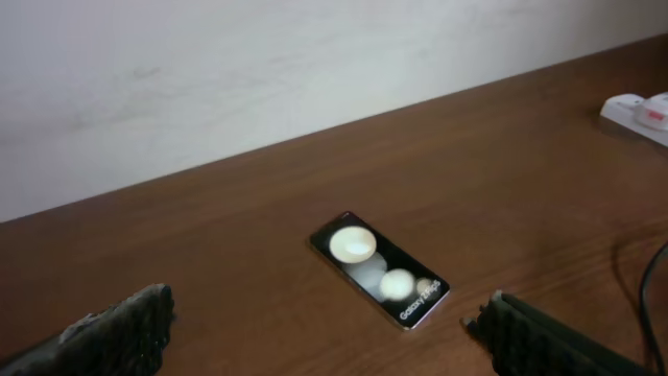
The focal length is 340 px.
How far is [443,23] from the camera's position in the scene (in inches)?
23.00

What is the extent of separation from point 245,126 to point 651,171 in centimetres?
60.2

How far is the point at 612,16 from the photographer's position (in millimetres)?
705

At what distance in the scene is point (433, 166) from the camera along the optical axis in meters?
0.519

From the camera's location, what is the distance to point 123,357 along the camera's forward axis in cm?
7.6

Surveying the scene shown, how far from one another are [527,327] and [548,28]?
0.785m

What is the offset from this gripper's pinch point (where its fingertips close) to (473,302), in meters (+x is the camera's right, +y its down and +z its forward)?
(0.144, 0.084, 0.254)

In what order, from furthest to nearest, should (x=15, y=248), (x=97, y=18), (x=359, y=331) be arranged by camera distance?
(x=15, y=248) > (x=97, y=18) > (x=359, y=331)

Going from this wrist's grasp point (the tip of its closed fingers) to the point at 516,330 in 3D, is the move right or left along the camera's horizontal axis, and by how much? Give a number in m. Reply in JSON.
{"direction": "right", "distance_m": 0.046}

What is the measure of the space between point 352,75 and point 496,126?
0.263 metres

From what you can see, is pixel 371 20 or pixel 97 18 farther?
pixel 371 20

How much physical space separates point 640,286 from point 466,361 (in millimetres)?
201

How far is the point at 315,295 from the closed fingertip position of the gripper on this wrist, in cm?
29.5

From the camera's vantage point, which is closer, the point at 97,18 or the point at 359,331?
the point at 359,331

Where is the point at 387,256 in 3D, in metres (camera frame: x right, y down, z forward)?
(0.062, 0.079, 0.395)

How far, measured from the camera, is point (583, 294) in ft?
1.123

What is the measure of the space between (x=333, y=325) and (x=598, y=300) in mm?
267

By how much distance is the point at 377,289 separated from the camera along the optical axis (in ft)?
1.195

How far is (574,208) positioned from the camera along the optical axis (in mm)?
426

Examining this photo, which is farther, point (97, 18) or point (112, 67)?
point (112, 67)

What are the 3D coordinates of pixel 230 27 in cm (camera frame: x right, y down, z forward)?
(-14.8, -22.8, 47.7)

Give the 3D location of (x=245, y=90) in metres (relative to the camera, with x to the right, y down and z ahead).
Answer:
(-0.142, -0.156, 0.538)

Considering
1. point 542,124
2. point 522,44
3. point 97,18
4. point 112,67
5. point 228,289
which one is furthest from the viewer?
point 522,44

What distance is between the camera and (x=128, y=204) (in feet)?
1.750

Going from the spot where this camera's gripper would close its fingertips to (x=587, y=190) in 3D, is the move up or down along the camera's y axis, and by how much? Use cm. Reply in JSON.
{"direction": "up", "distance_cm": 3.1}

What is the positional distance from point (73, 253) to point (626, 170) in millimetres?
778

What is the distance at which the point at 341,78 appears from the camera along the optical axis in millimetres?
583
